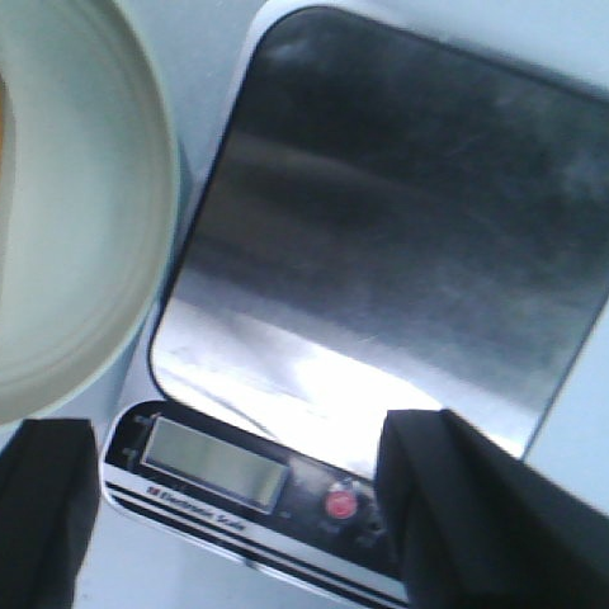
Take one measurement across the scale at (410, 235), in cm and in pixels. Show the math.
Real span ≈ 20.0 cm
Opposite edges: (280, 576), (476, 54)
Apparent span = √((476 - 280)² + (576 - 54)²) = 558 px
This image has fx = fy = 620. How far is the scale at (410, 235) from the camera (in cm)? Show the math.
Depth = focal length × real span / apparent span = 620 × 20.0 / 558 = 22.2 cm
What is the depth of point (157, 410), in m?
0.240
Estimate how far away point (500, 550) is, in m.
0.084
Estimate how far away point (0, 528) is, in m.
0.084
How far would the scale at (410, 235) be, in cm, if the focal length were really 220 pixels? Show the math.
Depth = focal length × real span / apparent span = 220 × 20.0 / 558 = 7.9 cm
